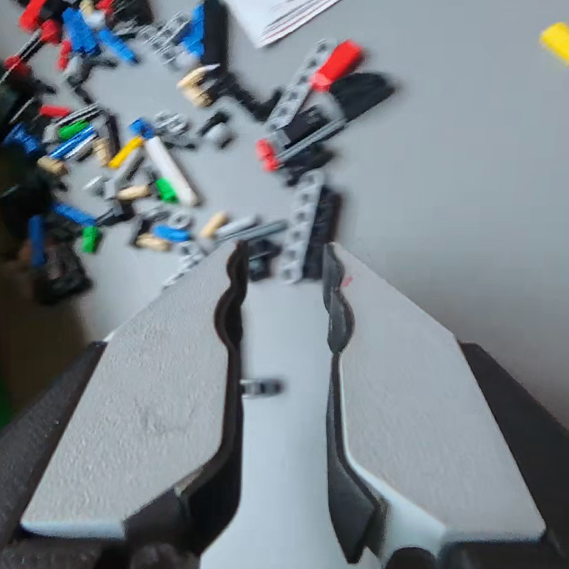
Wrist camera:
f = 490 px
* **far object point (182, 248) vs point (525, 483):** point (182, 248)
* **depth gap the small black pin at (262, 384) vs point (451, 539) (inches):** 5.0
* **point (478, 494) distance from lens (inches):** 2.6
* **the small black pin at (262, 384) / point (565, 8) distance (inches):** 7.3
